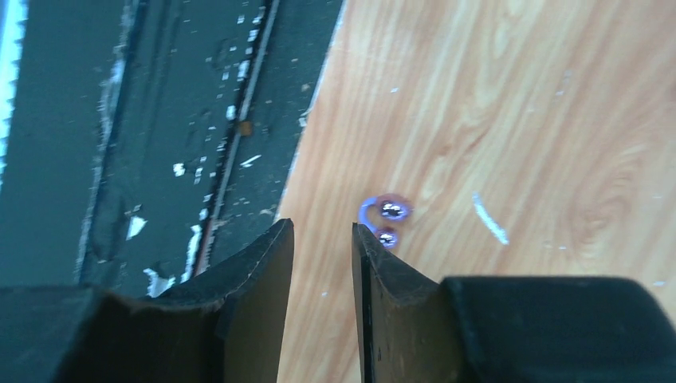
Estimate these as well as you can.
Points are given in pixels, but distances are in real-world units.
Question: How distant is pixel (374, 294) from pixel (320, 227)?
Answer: approximately 11.6 cm

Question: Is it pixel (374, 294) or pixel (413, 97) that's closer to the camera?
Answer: pixel (374, 294)

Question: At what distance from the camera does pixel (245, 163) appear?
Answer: approximately 20.6 cm

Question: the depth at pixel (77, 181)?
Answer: approximately 19.0 cm

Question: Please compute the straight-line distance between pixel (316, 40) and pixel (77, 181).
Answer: approximately 15.5 cm

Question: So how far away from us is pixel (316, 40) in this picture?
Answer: approximately 19.1 cm

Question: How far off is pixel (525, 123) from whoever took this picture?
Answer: approximately 17.6 cm

